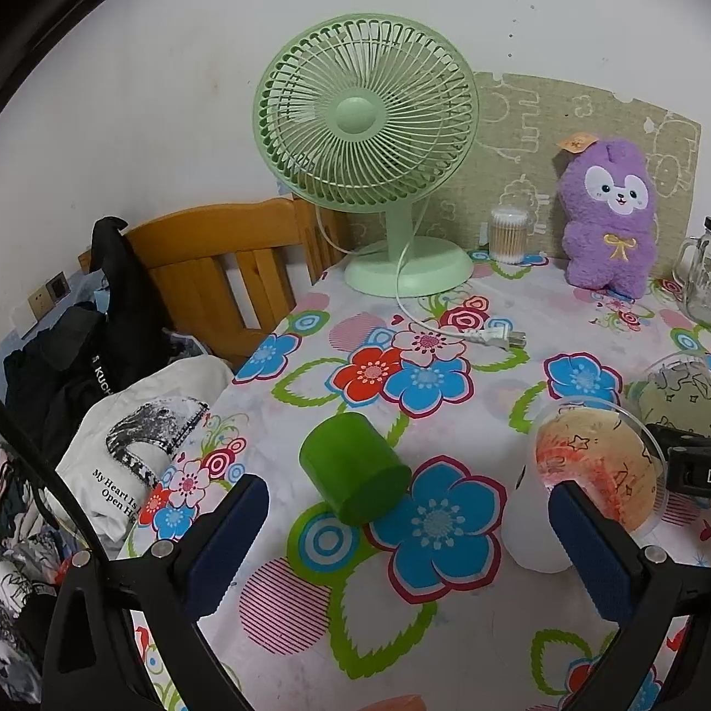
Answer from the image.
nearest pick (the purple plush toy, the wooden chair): the purple plush toy
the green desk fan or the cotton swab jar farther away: the cotton swab jar
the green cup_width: 6.6 centimetres
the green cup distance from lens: 16.6 centimetres
